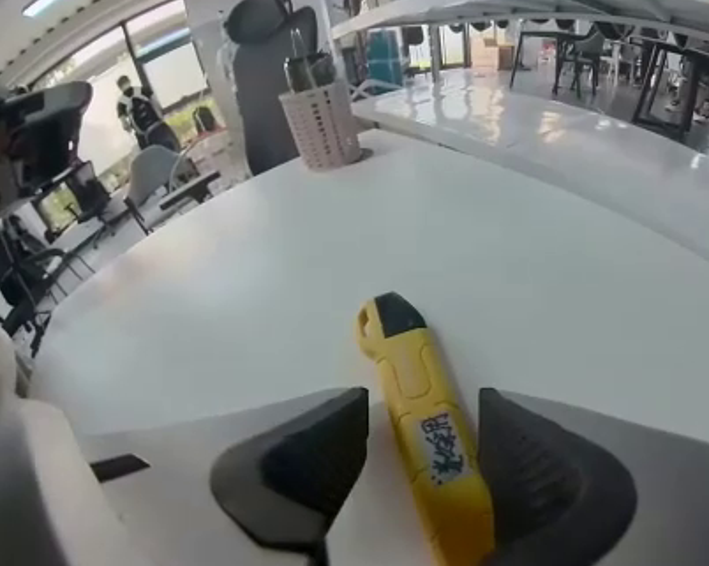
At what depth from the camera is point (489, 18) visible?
69.4cm

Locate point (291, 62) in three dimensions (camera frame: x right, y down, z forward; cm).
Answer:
(-8.7, -25.4, 26.3)

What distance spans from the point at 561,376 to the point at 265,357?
0.550 ft

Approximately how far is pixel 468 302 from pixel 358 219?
13.1 centimetres

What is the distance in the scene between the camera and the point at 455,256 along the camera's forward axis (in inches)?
6.96

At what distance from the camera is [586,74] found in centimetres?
202.4

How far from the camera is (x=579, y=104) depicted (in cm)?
180.2

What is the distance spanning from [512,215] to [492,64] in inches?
247.39

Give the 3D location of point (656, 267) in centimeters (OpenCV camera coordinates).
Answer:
(20.5, -0.6, 11.1)

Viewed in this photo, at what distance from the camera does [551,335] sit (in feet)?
0.385

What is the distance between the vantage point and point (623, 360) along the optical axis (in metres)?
0.092

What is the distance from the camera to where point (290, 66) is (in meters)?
0.263

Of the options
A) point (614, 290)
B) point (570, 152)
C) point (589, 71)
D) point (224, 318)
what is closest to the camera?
point (614, 290)

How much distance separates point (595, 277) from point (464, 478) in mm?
143

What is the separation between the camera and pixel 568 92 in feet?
6.862

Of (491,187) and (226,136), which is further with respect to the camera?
(226,136)

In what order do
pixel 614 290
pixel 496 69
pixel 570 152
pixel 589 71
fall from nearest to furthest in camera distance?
pixel 614 290 → pixel 570 152 → pixel 589 71 → pixel 496 69

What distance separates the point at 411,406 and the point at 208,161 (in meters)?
3.757

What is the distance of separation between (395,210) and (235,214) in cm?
20.6

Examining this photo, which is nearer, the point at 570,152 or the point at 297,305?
the point at 297,305

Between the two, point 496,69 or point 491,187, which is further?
point 496,69

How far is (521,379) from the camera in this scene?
0.362 feet

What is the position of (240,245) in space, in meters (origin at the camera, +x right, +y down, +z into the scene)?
(-0.115, -0.035, 0.268)
